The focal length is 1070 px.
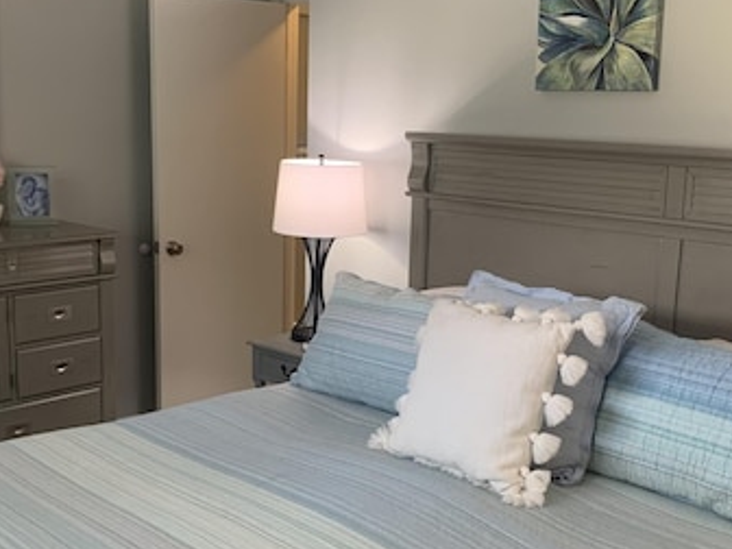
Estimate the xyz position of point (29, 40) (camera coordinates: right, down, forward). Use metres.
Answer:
(-1.34, -0.93, 4.25)

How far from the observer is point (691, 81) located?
2.99 m

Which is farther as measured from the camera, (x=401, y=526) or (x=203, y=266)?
(x=203, y=266)

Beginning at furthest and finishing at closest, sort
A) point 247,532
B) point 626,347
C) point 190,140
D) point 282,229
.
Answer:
point 190,140 > point 282,229 > point 626,347 > point 247,532

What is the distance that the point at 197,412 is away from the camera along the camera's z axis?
2828mm

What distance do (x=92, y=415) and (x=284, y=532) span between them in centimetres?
223

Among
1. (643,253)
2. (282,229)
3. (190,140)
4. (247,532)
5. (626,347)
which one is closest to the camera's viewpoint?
(247,532)

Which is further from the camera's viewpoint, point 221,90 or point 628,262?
point 221,90

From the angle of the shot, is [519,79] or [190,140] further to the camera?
[190,140]

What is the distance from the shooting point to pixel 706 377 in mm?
2319

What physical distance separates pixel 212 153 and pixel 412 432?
249cm

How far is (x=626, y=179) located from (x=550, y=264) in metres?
0.36

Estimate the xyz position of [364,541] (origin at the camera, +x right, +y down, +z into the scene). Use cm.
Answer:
(0, 51, 202)

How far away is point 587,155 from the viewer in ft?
10.2

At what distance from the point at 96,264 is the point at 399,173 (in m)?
1.22

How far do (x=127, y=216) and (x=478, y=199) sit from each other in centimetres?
185

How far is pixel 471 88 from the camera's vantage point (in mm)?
3507

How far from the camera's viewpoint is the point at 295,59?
199 inches

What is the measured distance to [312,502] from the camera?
221 centimetres

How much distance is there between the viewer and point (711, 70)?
294 cm

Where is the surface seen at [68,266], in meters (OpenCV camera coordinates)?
(-1.11, -0.03, 3.95)

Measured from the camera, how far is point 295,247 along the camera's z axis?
202 inches

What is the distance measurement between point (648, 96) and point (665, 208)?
0.35m
